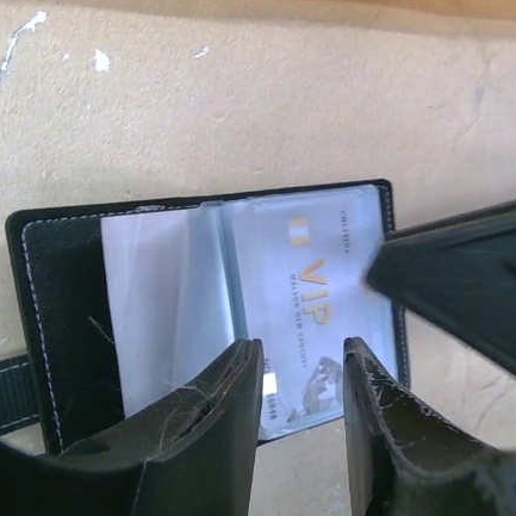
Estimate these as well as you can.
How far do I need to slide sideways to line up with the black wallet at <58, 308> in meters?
left by 0.078 m

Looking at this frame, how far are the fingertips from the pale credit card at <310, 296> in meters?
around 0.058 m

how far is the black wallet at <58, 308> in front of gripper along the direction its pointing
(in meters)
around 0.018 m

